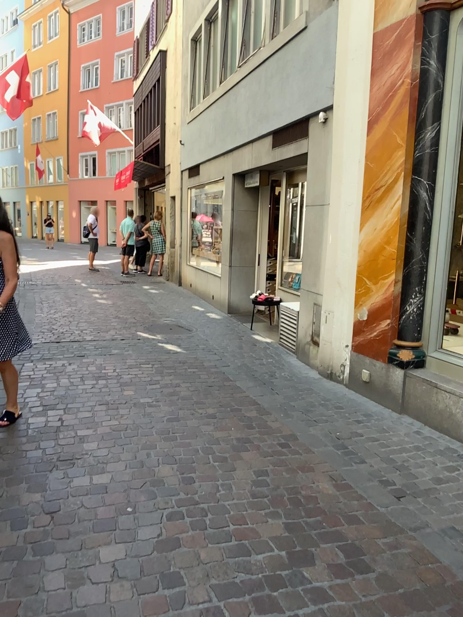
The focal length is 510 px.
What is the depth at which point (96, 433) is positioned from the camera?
341 centimetres

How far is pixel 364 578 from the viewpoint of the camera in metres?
2.10

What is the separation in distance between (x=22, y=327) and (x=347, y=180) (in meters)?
2.93

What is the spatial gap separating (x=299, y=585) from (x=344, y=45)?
4.21 metres

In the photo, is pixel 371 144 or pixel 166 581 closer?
pixel 166 581

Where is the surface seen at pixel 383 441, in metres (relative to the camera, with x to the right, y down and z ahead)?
(1.03, 0.92, 3.52)

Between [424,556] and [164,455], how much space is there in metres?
1.54

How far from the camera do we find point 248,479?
2.89 metres

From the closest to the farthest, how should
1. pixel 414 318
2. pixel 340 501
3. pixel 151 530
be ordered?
1. pixel 151 530
2. pixel 340 501
3. pixel 414 318

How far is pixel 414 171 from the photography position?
4000mm

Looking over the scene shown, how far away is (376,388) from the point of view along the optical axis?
14.1 feet

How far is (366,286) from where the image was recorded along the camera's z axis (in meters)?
4.30

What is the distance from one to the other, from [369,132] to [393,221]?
0.77 meters

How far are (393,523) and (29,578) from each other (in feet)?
5.49

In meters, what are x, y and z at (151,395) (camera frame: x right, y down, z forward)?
(-0.66, 0.73, 4.23)

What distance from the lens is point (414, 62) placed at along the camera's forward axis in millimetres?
3869

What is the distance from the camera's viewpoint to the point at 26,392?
4121 mm

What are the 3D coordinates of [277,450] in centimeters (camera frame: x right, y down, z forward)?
(29, 92, 330)

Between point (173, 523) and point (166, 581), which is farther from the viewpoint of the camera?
point (173, 523)

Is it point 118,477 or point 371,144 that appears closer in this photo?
point 118,477

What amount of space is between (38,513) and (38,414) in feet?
4.35

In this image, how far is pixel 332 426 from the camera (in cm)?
376

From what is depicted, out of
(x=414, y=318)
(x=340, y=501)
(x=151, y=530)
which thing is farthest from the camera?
(x=414, y=318)
